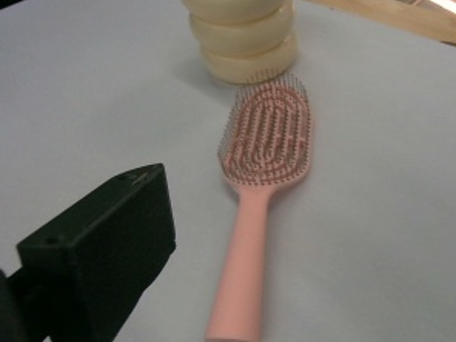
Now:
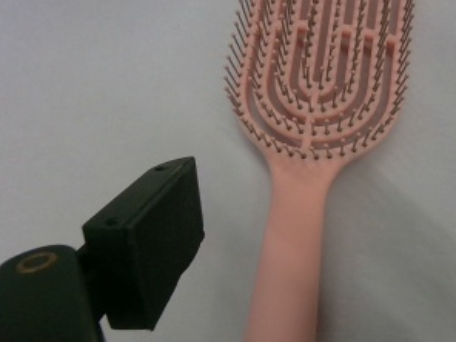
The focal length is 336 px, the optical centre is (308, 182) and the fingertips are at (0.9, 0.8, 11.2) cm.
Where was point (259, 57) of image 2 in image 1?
[236, 151]
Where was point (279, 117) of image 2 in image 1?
[244, 172]
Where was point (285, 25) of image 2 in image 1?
[249, 136]
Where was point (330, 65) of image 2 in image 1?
[270, 150]
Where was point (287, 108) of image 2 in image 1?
[248, 168]
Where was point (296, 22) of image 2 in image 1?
[254, 135]
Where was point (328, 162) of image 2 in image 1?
[269, 186]
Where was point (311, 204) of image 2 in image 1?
[259, 204]
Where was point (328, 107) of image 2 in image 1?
[270, 166]
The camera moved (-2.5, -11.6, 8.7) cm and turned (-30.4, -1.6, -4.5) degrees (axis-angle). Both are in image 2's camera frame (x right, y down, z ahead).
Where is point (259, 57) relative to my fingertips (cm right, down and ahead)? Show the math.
In image 1: (236, 151)
Lens distortion: small
Corrected for the turn = (236, 151) rotated by (30.4, 1.6, 4.5) degrees = (242, -65)
Shift in y = -65 − 57 = -122 px
Pixels from centre = -65 − 182 = -247 px
Depth = (focal length × move down − pixels from centre × move ahead) / shift = (336 × (-11.6) − (-247) × 8.7) / (-122) = (-3897.6 − (-2148.9)) / (-122) = -1748.7 / (-122) = 14.3 cm
Right of the camera = (x − centre x) × depth / focal length = (259 − 308) × 14.3 / 336 = -2.1 cm
Down from the camera = (y − centre y) × depth / focal length = (57 − 182) × 14.3 / 336 = -5.3 cm
From the fingertips = (right, down, depth) − fingertips = (-2.1, -5.3, 14.3) − (0.9, 0.8, 11.2) = (-3.0, -6.1, 3.1) cm
Is that point where the fingertips would close? no
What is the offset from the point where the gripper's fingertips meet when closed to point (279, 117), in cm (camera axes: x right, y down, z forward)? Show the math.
In image 1: (244, 172)
Lens distortion: small
Corrected for the turn = (244, 172) rotated by (30.4, 1.6, 4.5) degrees = (252, -34)
Shift in y = -34 − 117 = -151 px
Pixels from centre = -34 − 182 = -216 px
Depth = (focal length × move down − pixels from centre × move ahead) / shift = (336 × (-11.6) − (-216) × 8.7) / (-151) = (-3897.6 − (-1879.2)) / (-151) = -2018.4 / (-151) = 13.4 cm
Right of the camera = (x − centre x) × depth / focal length = (279 − 308) × 13.4 / 336 = -1.2 cm
Down from the camera = (y − centre y) × depth / focal length = (117 − 182) × 13.4 / 336 = -2.6 cm
From the fingertips = (right, down, depth) − fingertips = (-1.2, -2.6, 13.4) − (0.9, 0.8, 11.2) = (-2.1, -3.4, 2.2) cm
Is that point where the fingertips would close? no
